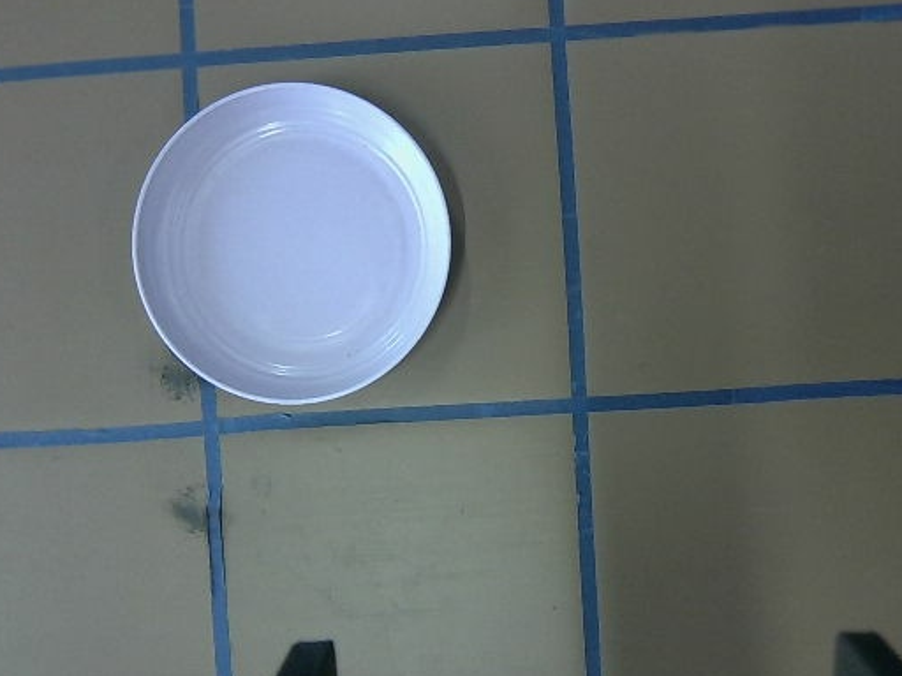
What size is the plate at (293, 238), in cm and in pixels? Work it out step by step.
Real span ≈ 20.0 cm
Edges: (291, 83), (291, 404)
Apparent span = 404 − 83 = 321 px
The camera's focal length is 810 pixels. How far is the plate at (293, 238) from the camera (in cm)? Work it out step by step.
Distance = focal length × real span / apparent span = 810 × 20.0 / 321 = 50.5 cm
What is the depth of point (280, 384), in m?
0.518
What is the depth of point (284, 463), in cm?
52.9
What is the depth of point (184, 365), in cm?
53.1
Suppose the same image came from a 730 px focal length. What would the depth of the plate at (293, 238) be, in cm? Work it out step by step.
Distance = focal length × real span / apparent span = 730 × 20.0 / 321 = 45.5 cm
